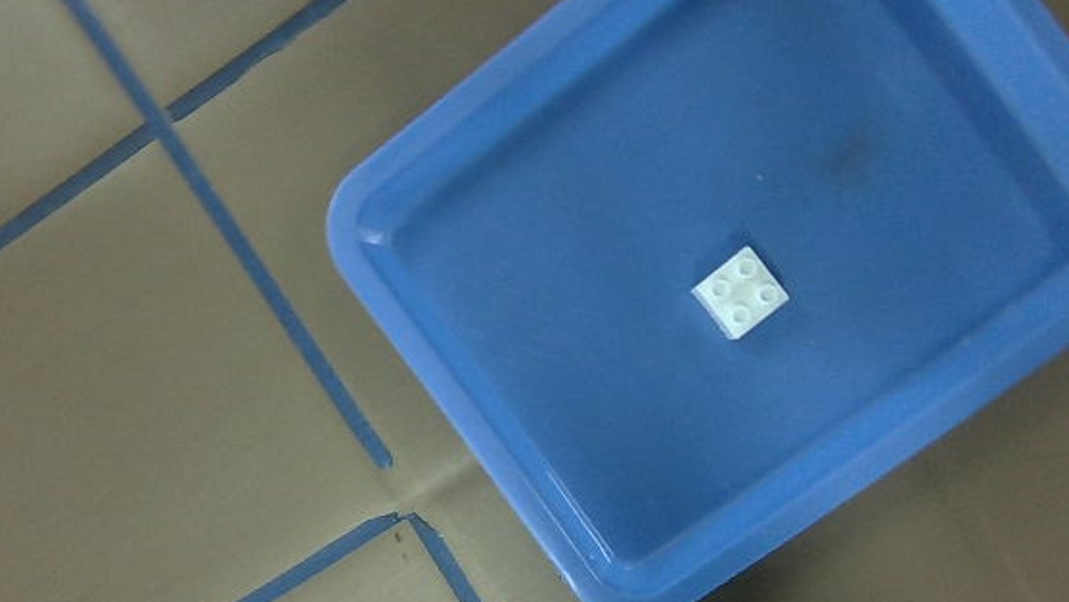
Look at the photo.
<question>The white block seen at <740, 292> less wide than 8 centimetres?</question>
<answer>Yes</answer>
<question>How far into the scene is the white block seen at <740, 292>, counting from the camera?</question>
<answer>Roughly 43.1 centimetres</answer>
